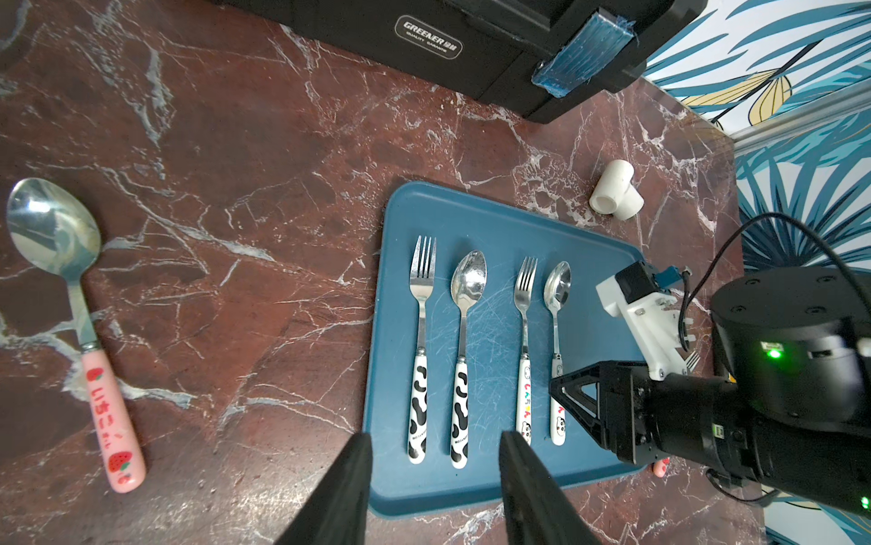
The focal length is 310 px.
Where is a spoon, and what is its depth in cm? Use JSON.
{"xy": [470, 275], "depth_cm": 28.3}
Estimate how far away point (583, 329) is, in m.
0.369
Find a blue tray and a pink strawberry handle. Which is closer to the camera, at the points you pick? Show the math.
Blue tray: pixel (470, 224), depth ≈ 31.5 cm
Pink strawberry handle: pixel (116, 436), depth ≈ 18.0 cm
Depths: 18.0 < 31.5
Closer: pink strawberry handle
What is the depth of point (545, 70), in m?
0.274
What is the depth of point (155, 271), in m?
0.206
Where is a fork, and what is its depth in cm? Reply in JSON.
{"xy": [422, 275], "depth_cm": 28.1}
